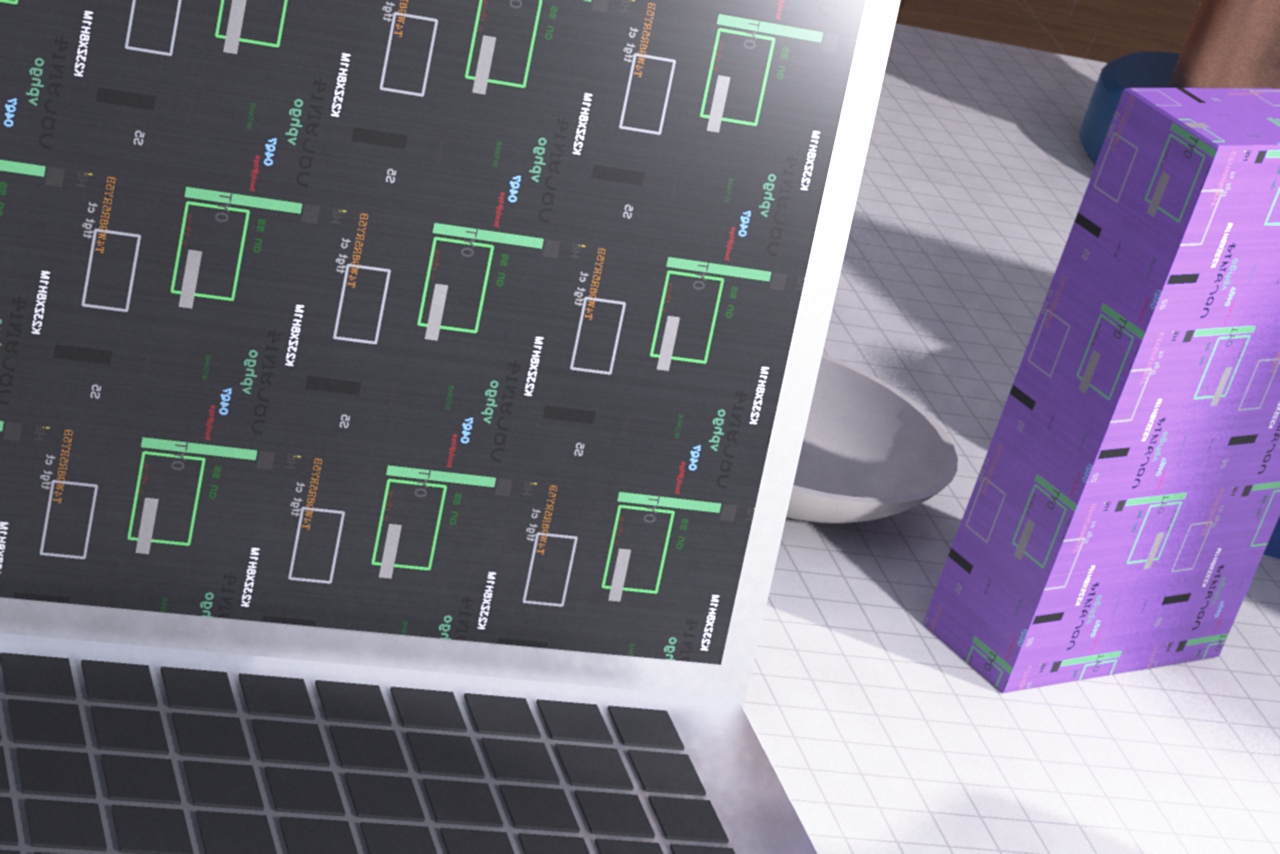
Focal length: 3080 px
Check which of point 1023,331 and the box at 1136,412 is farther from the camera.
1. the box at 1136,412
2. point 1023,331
2
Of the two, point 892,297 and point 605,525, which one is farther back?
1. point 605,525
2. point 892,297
2
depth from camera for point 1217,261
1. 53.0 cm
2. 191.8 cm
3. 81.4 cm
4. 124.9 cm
3
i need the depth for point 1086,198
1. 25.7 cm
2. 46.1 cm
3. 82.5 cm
3
